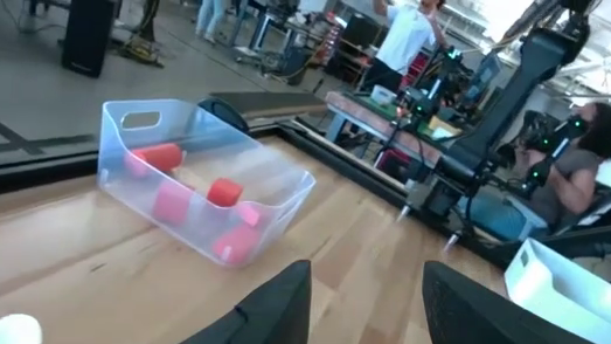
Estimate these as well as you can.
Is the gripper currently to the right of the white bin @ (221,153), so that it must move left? yes
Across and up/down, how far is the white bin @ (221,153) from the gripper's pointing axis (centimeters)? left by 16.2 centimeters, then down by 3.7 centimeters
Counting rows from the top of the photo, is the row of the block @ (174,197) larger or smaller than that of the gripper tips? smaller
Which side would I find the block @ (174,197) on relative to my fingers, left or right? left
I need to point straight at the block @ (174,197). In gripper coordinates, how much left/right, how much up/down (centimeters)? left by 16.1 centimeters, then down by 4.8 centimeters
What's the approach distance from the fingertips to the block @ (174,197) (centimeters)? 23.2 centimeters
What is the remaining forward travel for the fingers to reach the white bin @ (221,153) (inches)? 15.1 inches
